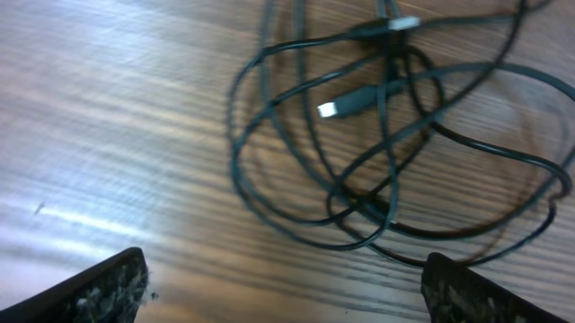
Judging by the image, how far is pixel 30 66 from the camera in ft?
0.491

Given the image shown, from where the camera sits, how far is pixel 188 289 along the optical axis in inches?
7.53

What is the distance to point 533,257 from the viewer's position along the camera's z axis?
20.7 centimetres

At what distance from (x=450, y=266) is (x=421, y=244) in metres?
0.126

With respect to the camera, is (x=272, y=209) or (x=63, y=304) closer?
(x=63, y=304)

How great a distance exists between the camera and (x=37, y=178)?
16.5 cm

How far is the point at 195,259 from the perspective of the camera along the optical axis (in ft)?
0.611

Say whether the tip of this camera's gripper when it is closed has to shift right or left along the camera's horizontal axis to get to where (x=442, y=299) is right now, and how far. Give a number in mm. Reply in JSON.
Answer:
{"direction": "right", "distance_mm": 46}

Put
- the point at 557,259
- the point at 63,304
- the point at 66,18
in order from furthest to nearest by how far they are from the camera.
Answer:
the point at 557,259 > the point at 66,18 > the point at 63,304

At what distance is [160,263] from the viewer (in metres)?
0.185

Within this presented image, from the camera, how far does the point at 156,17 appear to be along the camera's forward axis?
5.84 inches

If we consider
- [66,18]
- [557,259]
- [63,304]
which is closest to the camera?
[63,304]

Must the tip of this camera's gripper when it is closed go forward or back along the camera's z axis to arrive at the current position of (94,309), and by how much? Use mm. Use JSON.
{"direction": "back", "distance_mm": 24}

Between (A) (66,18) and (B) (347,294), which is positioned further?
(B) (347,294)

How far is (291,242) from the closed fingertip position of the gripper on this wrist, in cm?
9.5

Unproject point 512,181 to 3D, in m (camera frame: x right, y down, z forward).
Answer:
(0.148, 0.013, 0.189)

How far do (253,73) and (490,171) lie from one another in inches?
6.38

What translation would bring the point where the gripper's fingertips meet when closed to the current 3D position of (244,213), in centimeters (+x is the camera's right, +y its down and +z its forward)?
(-2.6, -0.2, 8.5)

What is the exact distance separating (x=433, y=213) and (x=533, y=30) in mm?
122

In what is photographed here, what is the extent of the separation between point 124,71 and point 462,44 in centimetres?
18.8

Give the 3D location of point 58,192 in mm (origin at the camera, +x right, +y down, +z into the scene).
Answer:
(-134, 17, 168)

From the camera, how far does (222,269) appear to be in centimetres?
19.0

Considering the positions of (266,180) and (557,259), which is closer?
(266,180)

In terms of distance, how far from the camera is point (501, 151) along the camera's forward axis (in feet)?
0.598

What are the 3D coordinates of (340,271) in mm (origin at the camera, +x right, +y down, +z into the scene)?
(35, 74, 197)

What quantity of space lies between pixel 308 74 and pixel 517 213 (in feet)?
0.560

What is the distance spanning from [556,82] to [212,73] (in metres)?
0.204
